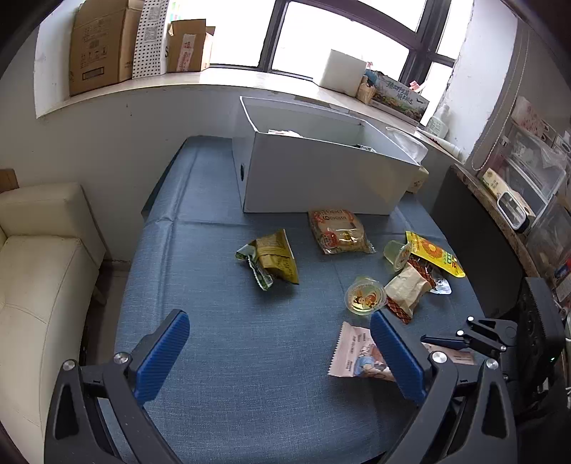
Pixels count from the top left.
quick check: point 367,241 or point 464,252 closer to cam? Point 367,241
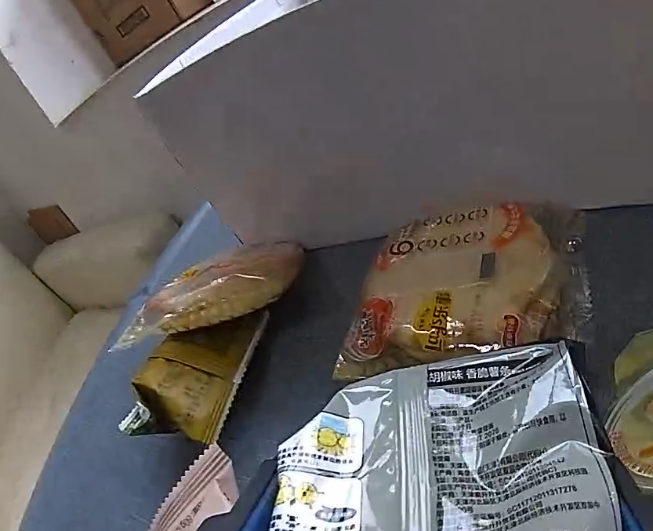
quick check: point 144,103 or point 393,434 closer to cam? Point 393,434
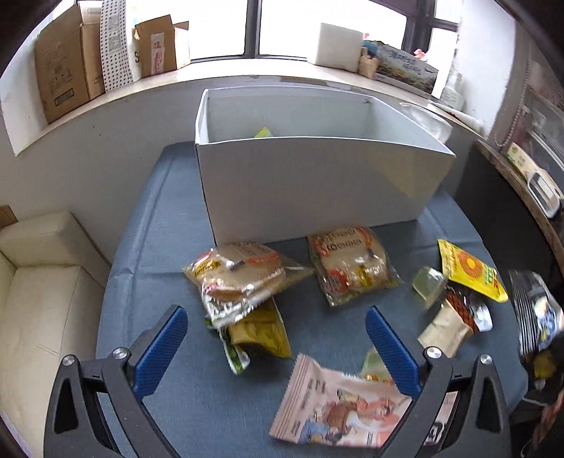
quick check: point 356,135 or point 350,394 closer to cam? Point 350,394
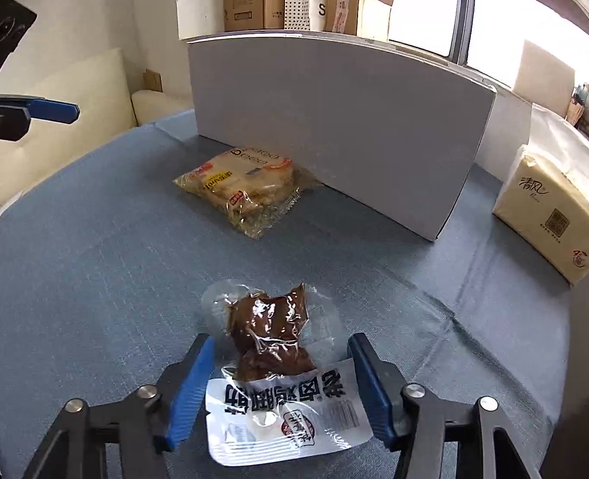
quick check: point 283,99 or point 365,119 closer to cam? Point 365,119
